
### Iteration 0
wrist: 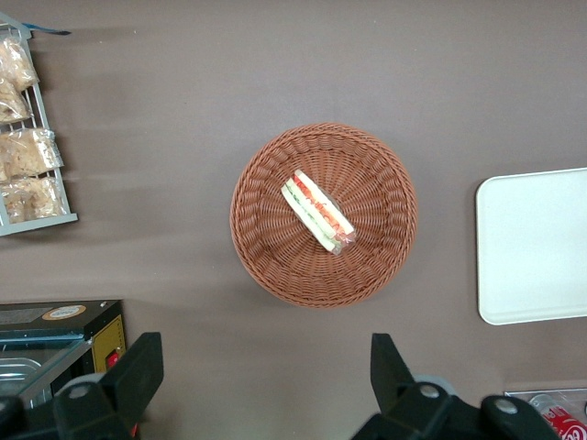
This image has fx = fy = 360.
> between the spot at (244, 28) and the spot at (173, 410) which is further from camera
spot at (173, 410)
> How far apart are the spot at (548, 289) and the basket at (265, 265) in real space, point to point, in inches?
19.9

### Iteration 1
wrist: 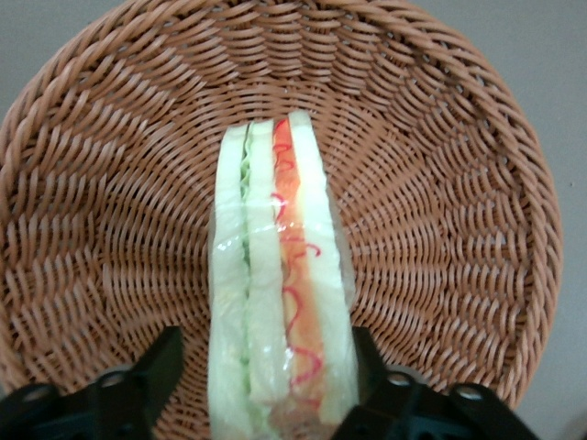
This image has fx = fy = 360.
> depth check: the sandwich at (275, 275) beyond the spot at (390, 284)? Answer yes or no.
no
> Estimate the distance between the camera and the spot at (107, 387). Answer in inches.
4.2
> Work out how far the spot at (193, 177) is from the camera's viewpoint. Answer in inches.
8.3
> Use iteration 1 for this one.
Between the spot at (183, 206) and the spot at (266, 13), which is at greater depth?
spot at (183, 206)

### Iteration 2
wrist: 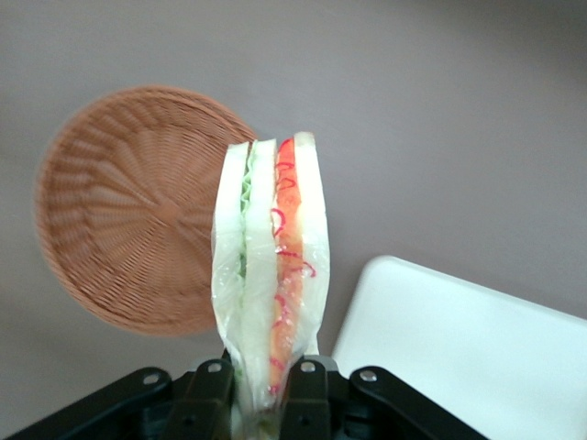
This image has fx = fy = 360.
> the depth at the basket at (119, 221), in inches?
17.9
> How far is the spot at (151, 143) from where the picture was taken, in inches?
17.5
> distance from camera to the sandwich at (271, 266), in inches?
5.5
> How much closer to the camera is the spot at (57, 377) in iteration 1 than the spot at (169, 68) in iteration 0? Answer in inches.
15.2
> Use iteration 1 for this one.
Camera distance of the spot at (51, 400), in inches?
4.0

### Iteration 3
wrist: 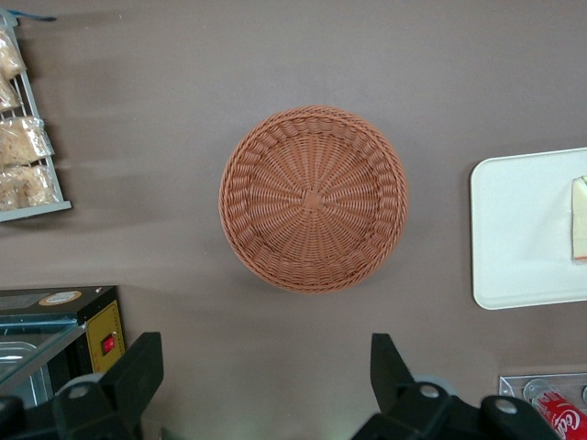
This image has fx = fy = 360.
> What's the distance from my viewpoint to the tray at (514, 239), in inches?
23.9
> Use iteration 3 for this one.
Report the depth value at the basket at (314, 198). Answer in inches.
23.3
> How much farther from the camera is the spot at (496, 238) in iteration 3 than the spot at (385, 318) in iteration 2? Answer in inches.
5.0
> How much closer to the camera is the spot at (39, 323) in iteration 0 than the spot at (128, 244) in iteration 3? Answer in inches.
3.7
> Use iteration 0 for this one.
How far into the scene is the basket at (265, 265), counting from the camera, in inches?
23.4
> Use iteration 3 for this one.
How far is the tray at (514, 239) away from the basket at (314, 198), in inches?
13.9
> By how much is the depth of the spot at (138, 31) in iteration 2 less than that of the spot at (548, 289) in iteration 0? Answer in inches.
7.4
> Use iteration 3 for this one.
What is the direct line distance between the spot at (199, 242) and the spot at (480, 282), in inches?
19.7
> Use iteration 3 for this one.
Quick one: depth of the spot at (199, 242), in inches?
24.7
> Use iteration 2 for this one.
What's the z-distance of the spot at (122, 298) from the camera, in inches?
17.7
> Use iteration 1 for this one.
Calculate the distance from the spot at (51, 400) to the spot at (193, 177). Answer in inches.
5.3
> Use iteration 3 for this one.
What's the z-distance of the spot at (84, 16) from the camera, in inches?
22.2
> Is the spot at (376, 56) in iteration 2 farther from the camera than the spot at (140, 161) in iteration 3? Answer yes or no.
no
